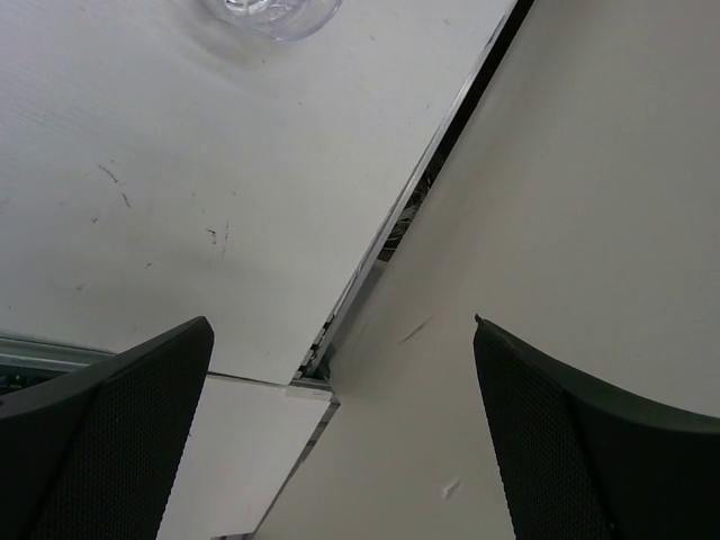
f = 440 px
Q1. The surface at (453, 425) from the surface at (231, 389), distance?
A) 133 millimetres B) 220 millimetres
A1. B)

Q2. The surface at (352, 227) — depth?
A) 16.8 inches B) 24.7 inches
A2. A)

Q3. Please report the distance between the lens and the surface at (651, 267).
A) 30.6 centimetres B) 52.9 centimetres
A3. A)

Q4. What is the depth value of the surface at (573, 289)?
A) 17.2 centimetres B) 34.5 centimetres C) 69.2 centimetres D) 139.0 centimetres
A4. B)

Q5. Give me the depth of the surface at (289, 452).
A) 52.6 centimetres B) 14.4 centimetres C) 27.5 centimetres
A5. A)

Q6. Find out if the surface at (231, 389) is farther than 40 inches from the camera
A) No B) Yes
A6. A)

